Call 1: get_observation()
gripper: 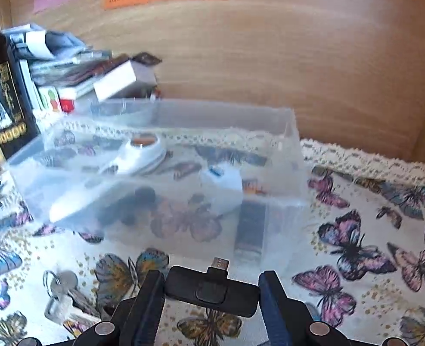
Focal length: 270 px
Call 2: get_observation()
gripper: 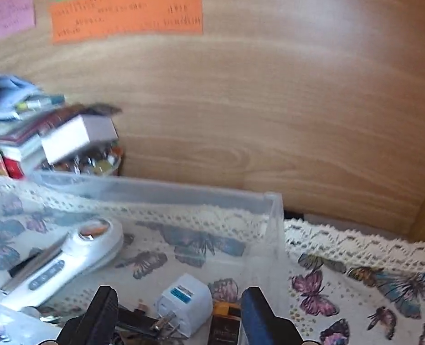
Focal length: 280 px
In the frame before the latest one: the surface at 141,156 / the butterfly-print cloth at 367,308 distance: 26.0 cm
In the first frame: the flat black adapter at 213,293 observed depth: 11.4 cm
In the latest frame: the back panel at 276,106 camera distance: 31.5 cm
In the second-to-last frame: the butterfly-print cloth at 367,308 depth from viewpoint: 15.9 cm
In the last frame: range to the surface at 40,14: 29.9 cm
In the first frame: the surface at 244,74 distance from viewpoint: 38.2 cm
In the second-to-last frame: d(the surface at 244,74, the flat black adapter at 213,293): 34.1 cm
